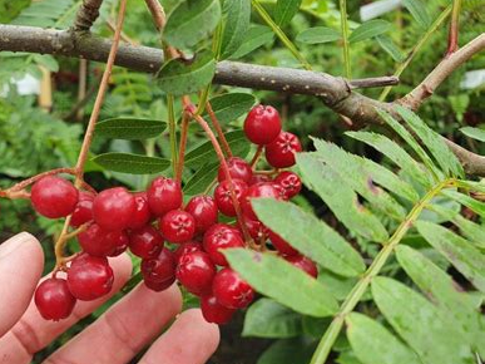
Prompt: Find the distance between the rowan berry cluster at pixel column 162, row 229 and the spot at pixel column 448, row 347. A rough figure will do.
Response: Roughly 10 centimetres.

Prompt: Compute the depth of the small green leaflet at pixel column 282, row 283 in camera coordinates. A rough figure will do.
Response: Roughly 26 centimetres.

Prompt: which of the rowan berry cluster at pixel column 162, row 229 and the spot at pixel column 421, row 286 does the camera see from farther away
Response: The rowan berry cluster at pixel column 162, row 229.

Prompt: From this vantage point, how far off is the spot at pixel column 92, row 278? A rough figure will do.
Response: Roughly 32 centimetres.

